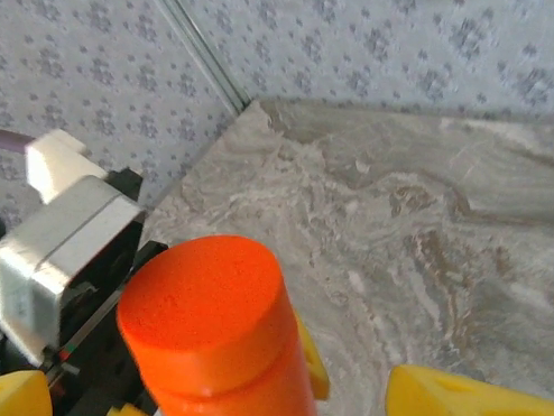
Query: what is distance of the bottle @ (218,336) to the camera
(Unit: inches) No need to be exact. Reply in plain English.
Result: Roughly 4 inches from the viewpoint.
